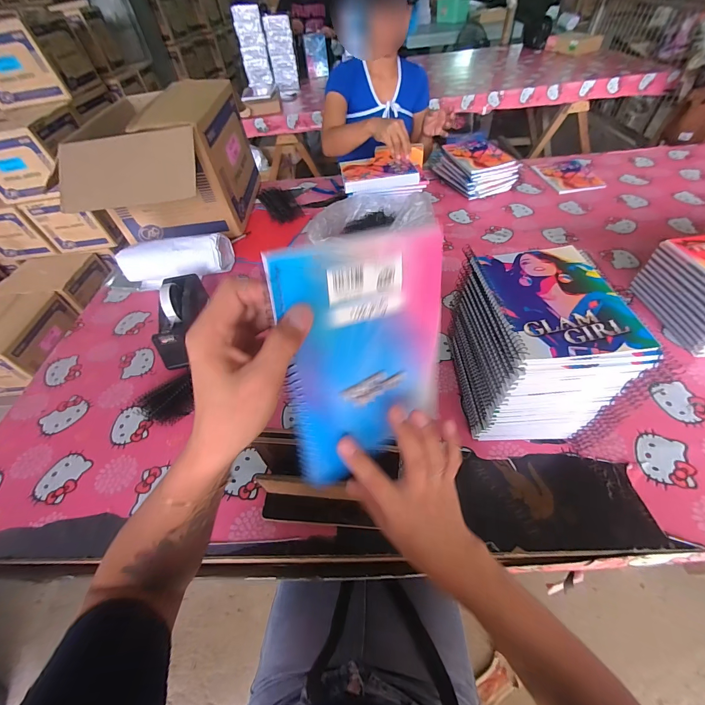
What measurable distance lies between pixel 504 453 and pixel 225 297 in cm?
48.7

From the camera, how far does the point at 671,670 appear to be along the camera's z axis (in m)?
0.998

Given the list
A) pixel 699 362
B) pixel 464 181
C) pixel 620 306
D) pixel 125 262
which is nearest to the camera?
pixel 620 306

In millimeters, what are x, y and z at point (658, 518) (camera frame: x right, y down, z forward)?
(418, 227, 447)

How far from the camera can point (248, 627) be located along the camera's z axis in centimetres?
109.1

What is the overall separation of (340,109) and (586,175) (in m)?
0.858

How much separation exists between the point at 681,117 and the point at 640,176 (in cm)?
129.0

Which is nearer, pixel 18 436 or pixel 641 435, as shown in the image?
pixel 641 435

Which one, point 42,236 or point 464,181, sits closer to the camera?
point 464,181

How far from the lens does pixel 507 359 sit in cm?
39.9

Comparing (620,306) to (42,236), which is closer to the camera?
(620,306)

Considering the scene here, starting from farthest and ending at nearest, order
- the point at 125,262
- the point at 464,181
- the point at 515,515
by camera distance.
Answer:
1. the point at 464,181
2. the point at 125,262
3. the point at 515,515

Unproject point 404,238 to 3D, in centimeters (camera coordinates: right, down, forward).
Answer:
(3.9, -8.6, 24.6)

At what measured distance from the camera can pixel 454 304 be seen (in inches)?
22.72

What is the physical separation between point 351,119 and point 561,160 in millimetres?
759

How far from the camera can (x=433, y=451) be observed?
0.926 feet

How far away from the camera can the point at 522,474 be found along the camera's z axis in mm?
496

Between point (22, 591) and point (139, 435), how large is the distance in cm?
140.6

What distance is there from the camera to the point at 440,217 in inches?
40.00

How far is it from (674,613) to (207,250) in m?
1.796

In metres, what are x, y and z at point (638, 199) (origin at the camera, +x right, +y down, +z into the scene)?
(0.852, -0.455, 0.973)

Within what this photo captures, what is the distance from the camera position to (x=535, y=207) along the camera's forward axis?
39.53 inches

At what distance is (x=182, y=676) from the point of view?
3.663 feet
